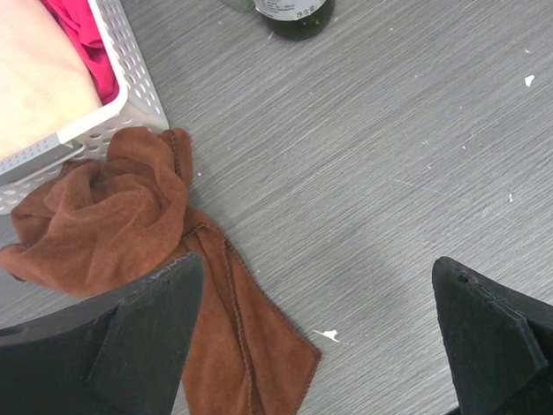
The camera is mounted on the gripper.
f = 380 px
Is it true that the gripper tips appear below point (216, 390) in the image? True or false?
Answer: false
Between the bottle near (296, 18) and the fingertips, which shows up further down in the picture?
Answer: the fingertips
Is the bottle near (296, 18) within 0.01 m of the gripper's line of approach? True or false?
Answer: false
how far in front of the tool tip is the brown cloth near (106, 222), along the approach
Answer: 10 cm
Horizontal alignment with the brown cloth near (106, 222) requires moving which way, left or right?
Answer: left
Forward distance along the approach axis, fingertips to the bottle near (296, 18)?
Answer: 25 cm
